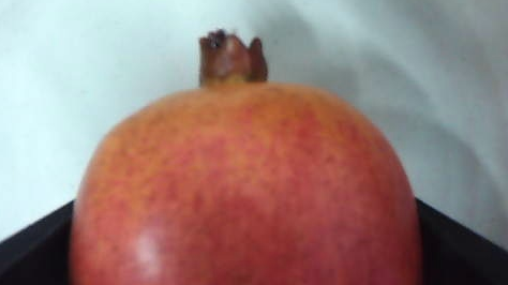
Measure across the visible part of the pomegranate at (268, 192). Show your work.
Real size ≈ 6.6 cm
Edges: (78, 192), (412, 192)
Size in pixels = 412 − 78 = 334 px
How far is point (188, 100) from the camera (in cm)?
9.7
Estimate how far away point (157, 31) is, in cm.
15.3
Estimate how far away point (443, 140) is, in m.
0.143
